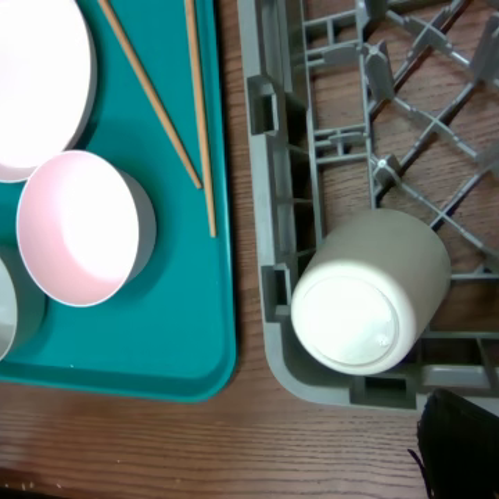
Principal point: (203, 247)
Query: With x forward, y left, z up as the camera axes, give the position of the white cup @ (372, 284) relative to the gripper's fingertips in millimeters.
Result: (99, -73, 19)
